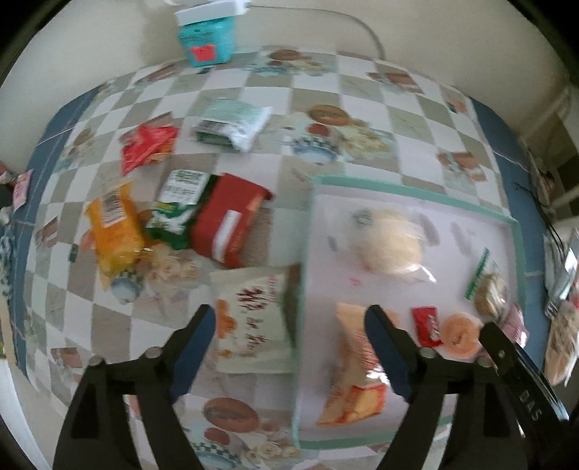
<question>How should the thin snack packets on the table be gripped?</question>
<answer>Gently, without crushing them</answer>
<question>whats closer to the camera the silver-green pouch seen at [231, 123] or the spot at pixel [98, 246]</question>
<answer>the spot at pixel [98, 246]</answer>
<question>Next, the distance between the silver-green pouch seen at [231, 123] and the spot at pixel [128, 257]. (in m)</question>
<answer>Roughly 0.163 metres in a straight line.</answer>
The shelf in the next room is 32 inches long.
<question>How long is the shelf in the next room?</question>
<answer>32 inches</answer>
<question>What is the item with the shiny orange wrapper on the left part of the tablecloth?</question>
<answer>It is a small orange packet, likely a packaged snack.</answer>
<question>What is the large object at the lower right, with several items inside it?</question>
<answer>It is a shallow white box with a teal rim.</answer>
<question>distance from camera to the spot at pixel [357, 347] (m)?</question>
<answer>Roughly 0.135 metres.</answer>
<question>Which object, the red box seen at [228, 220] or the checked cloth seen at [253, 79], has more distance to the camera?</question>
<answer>It would be the checked cloth.</answer>
